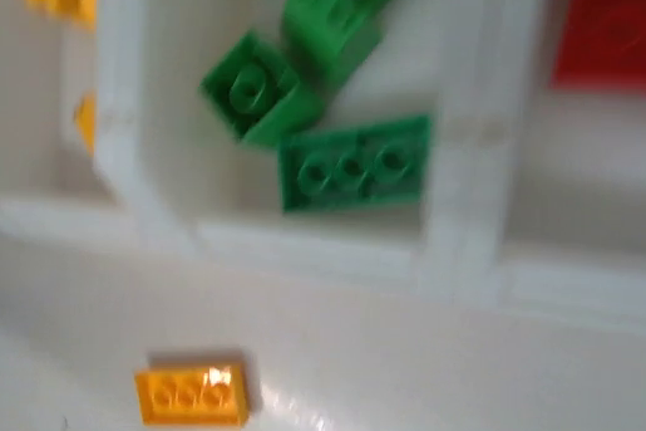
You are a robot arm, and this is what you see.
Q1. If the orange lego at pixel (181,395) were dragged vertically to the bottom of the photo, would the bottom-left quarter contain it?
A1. yes

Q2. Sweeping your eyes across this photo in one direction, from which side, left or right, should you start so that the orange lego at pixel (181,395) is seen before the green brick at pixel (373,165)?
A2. left

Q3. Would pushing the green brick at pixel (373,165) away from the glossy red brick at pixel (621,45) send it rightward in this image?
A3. no

